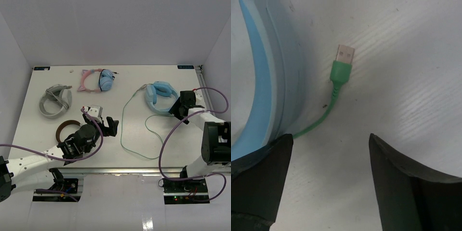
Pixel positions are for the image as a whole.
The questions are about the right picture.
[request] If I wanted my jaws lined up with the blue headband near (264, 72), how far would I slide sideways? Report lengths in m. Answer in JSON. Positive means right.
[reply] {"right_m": -0.039}
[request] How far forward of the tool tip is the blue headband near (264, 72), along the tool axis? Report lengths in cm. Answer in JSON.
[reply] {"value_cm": 1.3}
